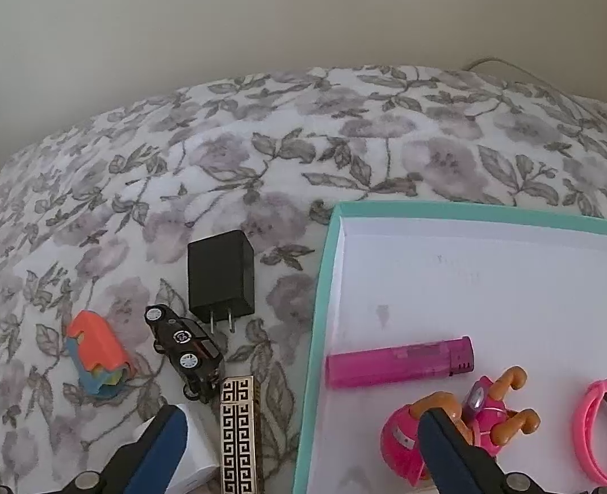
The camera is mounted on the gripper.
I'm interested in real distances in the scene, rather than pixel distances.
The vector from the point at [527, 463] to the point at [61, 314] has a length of 37.9 cm.
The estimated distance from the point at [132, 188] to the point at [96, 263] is 8.7 cm.
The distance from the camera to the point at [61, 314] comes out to 26.7 cm.
